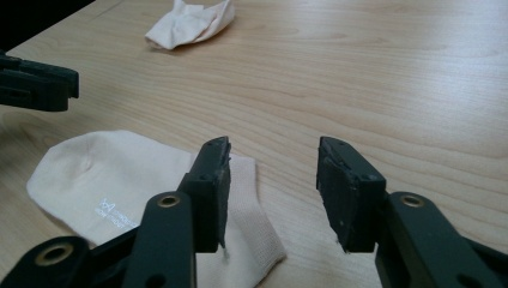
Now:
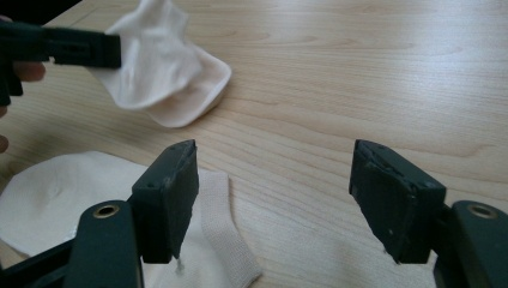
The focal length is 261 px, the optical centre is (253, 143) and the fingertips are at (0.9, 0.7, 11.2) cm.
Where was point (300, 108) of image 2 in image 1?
[328, 102]
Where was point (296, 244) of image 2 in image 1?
[320, 230]
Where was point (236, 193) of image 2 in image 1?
[262, 179]
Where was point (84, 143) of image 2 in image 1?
[113, 122]
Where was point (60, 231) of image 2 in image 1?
[91, 202]
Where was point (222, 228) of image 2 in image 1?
[249, 210]
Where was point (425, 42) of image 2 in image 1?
[459, 44]
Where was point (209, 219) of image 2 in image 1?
[236, 200]
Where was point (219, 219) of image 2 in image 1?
[247, 201]
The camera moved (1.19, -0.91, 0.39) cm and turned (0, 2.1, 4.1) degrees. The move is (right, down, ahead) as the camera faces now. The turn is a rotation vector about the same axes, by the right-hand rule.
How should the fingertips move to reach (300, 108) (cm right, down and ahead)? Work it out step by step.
Same point in image 1: (328, 102)
Lens distortion: small
With the camera's turn undone = (328, 102) rotated by (0, -2.1, -4.1) degrees = (315, 98)
Shift in x = 315 - 300 = 15 px
Pixels from centre = 315 - 253 = 62 px
Depth = (focal length × move right - pixels from centre × move ahead) / shift = (261 × 1.19 - 62 × 0.39) / 15 = (310.59 - 24.18) / 15 = 286.41 / 15 = 19.1 cm
Right of the camera = (x - centre x) × depth / focal length = (300 - 253) × 19.1 / 261 = 3.4 cm
Down from the camera = (y - centre y) × depth / focal length = (108 - 143) × 19.1 / 261 = -2.6 cm
Offset = (right, down, depth) - fingertips = (3.4, -2.6, 19.1) - (0.9, 0.7, 11.2) = (2.5, -3.3, 7.9) cm
Is that point where the fingertips would close? no
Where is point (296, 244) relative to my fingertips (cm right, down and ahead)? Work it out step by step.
Same point in image 1: (320, 230)
Lens distortion: small
With the camera's turn undone = (320, 230) rotated by (0, -2.1, -4.1) degrees = (316, 225)
Shift in x = 316 - 296 = 20 px
Pixels from centre = 316 - 253 = 63 px
Depth = (focal length × move right - pixels from centre × move ahead) / shift = (261 × 1.19 - 63 × 0.39) / 20 = (310.59 - 24.57) / 20 = 286.02 / 20 = 14.3 cm
Right of the camera = (x - centre x) × depth / focal length = (296 - 253) × 14.3 / 261 = 2.4 cm
Down from the camera = (y - centre y) × depth / focal length = (244 - 143) × 14.3 / 261 = 5.5 cm
Offset = (right, down, depth) - fingertips = (2.4, 5.5, 14.3) - (0.9, 0.7, 11.2) = (1.5, 4.8, 3.1) cm
Is that point where the fingertips would close? no
